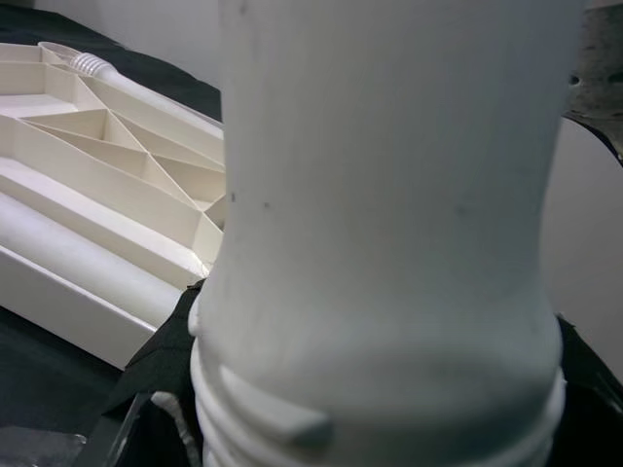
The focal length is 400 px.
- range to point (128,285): 20.9 centimeters.
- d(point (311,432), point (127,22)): 98.0 centimeters.
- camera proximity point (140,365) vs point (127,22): Point (140,365).
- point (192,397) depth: 6.2 centimeters.
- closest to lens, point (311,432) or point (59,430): Point (311,432).
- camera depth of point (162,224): 29.7 centimeters.
